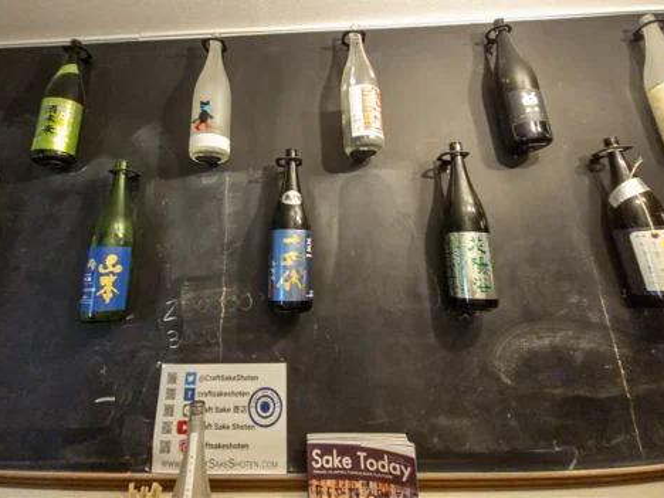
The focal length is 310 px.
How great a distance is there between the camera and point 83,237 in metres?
0.90

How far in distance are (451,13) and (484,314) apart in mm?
1044

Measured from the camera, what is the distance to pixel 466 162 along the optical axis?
3.31 feet

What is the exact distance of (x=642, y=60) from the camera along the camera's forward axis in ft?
3.74

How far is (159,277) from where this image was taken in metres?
0.87

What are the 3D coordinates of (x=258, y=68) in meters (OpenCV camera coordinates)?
(-0.27, -0.64, 1.07)

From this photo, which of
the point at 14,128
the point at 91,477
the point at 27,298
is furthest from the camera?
the point at 14,128

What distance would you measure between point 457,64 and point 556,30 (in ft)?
1.27

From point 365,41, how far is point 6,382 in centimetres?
156

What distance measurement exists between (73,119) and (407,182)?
1065mm

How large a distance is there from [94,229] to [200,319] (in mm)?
466

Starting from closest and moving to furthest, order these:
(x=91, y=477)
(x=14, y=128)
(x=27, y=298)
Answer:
(x=91, y=477)
(x=27, y=298)
(x=14, y=128)

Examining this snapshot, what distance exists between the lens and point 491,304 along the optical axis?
31.2 inches

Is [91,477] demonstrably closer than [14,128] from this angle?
Yes

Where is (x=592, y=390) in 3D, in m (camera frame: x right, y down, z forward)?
(0.66, 0.36, 0.85)

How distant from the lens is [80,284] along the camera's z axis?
2.85 ft

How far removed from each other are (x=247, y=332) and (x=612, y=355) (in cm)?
97

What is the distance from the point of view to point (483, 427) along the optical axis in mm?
807

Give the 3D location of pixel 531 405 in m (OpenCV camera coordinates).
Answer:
(0.50, 0.40, 0.83)

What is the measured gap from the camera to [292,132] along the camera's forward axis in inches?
39.7

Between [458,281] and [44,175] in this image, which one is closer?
[458,281]

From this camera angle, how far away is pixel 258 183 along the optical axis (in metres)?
0.96
